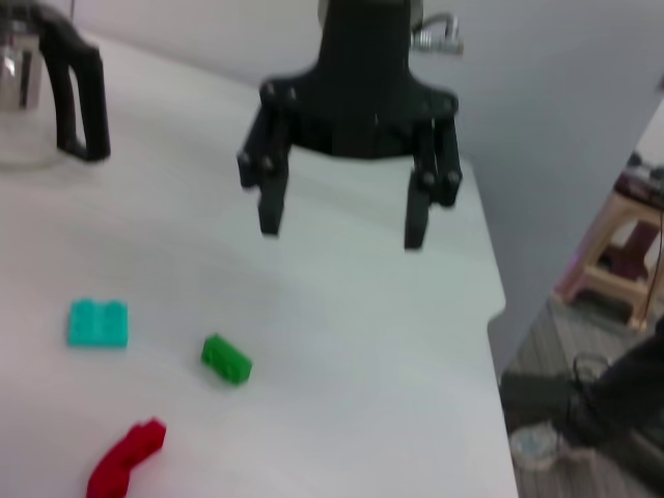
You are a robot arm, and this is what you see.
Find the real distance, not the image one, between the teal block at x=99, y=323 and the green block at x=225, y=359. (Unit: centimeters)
7.5 centimeters
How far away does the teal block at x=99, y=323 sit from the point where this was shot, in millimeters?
363 millimeters
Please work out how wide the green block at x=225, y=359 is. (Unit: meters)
0.018 meters
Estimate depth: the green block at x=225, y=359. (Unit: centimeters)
36.3 centimeters
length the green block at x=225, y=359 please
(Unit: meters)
0.033 meters
